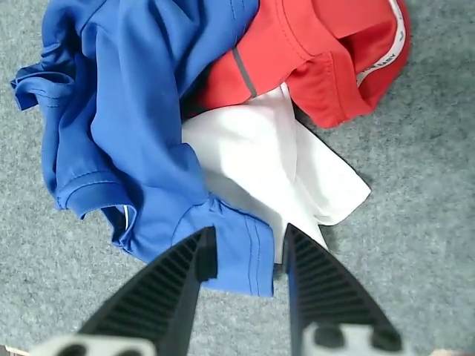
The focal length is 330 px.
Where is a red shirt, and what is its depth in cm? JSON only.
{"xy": [320, 60], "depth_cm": 21.4}
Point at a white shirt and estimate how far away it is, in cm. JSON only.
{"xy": [274, 164], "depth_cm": 20.6}
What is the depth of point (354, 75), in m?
0.209
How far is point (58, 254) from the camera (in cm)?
33.7
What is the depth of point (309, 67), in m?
0.217
